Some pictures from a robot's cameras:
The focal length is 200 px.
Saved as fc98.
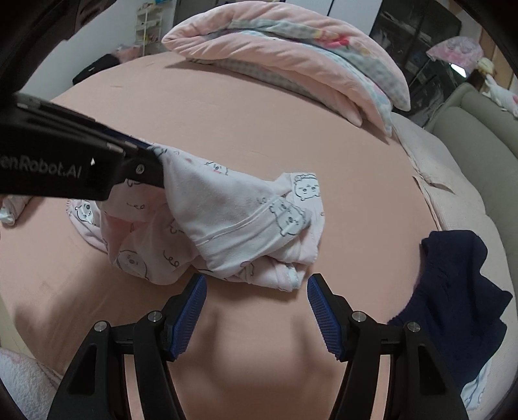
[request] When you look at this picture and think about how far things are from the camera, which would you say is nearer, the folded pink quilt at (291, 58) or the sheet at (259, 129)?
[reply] The sheet
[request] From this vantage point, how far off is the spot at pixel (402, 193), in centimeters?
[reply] 35.7 cm
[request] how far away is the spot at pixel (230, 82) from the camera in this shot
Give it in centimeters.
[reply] 52.1 cm
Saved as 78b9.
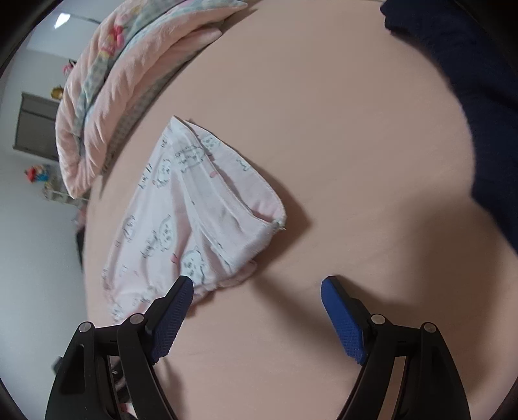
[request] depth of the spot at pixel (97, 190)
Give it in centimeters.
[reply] 81.7 cm
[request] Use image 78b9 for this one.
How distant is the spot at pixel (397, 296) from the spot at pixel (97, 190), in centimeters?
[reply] 123.2 cm
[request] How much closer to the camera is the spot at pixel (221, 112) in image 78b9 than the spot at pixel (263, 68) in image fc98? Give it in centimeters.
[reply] 33.5 cm
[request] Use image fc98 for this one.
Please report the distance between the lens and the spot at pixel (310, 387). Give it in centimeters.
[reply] 13.4 cm
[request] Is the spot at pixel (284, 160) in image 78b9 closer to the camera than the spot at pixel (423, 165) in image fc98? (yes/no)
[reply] Yes
